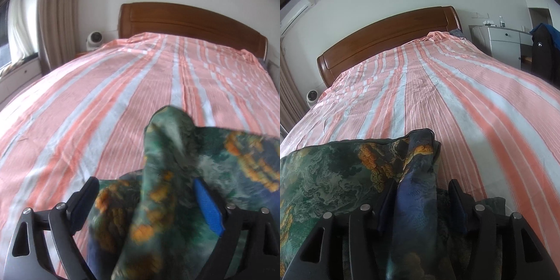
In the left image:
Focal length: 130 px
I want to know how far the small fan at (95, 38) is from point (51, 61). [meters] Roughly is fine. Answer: 0.62 meters
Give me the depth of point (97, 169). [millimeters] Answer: 156 millimeters
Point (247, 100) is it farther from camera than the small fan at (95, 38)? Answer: No
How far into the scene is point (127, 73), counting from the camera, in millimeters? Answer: 382 millimeters
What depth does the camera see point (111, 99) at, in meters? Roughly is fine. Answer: 0.27 meters
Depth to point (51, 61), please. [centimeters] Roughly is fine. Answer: 115 centimeters
